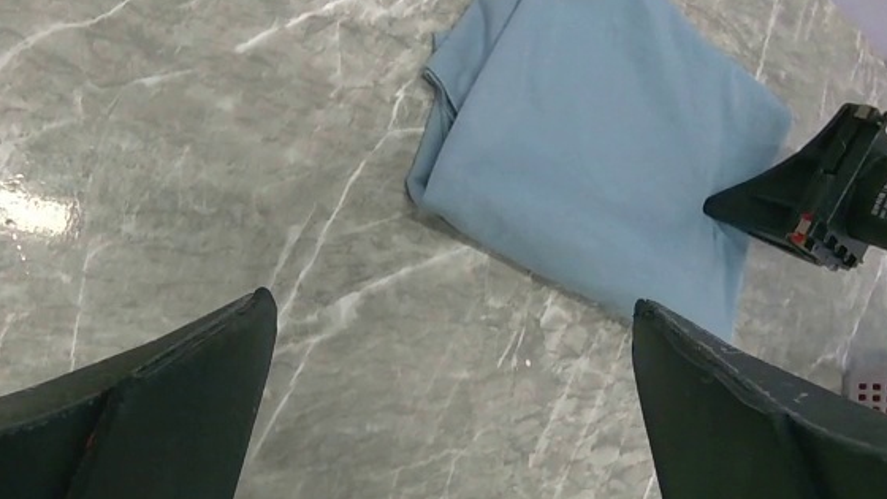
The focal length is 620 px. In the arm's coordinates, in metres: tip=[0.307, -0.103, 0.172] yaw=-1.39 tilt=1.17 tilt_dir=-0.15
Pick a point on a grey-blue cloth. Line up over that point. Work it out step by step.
Grey-blue cloth: at (590, 121)
Spot straight below the gripper: (244, 322)
Gap right in the image ≈ 0.203 m
Gap up in the image ≈ 0.135 m
Image right, in the arm's axes = (cos(yaw), sin(yaw)) = (cos(-1.39), sin(-1.39)) = (0.180, -0.984)
Image up, in the arm's axes = (-sin(yaw), cos(yaw)) = (0.984, 0.180)
Move = gap right × image right + gap up × image up = 0.203 × (0.180, -0.984) + 0.135 × (0.984, 0.180) = (0.169, -0.175) m
New position = tip + move = (0.307, -0.103) + (0.169, -0.175) = (0.476, -0.278) m
Distance to move = √(0.169² + (-0.175)²) = 0.243 m
Lined up to begin with (within 0.02 m)? 0.243 ≥ 0.02, so no
